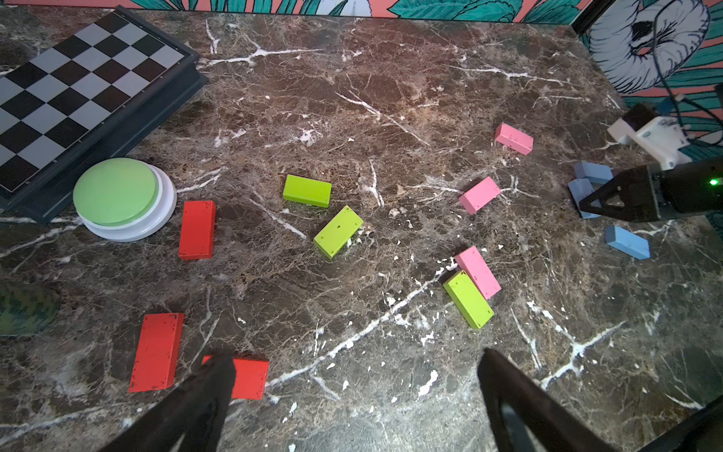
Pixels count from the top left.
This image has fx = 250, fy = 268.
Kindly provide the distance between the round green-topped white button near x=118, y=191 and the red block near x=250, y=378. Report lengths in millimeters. 222 millimeters
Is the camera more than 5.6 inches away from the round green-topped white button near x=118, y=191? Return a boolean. true
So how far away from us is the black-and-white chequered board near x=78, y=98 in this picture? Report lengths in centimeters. 28.0 centimeters
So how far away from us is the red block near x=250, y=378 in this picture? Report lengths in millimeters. 243 millimeters
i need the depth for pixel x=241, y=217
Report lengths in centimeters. 30.7 centimeters
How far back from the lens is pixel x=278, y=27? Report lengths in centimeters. 43.2 centimeters
